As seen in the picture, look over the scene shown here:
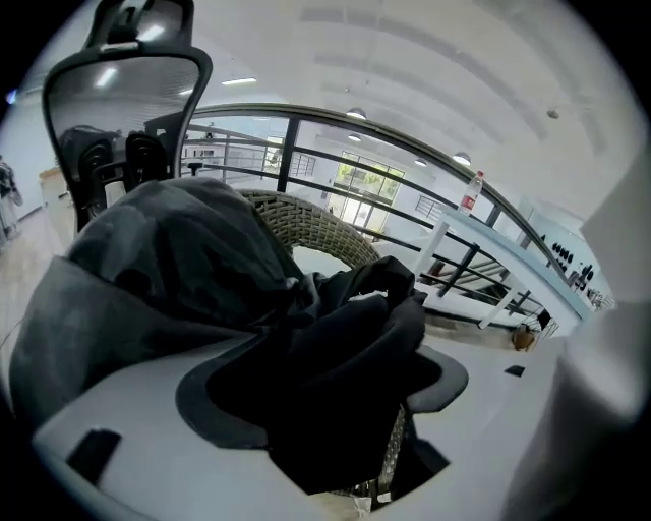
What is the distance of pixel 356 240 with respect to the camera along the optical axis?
340 millimetres

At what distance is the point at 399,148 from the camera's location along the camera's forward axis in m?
0.649

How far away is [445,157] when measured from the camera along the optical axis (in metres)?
0.608

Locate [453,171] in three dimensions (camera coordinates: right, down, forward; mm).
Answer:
(700, -486, 636)

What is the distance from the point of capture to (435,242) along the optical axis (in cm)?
71.6

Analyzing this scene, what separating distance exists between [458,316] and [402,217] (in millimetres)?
1070

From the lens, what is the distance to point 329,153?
2.398 feet

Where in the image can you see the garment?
(336, 356)

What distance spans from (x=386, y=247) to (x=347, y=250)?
719 mm

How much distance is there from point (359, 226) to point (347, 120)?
58.9cm

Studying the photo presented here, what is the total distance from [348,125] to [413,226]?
0.680 m

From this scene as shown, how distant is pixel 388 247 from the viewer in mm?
966

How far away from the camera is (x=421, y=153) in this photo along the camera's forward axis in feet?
2.056

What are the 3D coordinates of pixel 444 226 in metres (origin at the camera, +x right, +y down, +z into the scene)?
(0.597, -0.168, 0.660)

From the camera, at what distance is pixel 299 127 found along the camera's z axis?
67.1cm
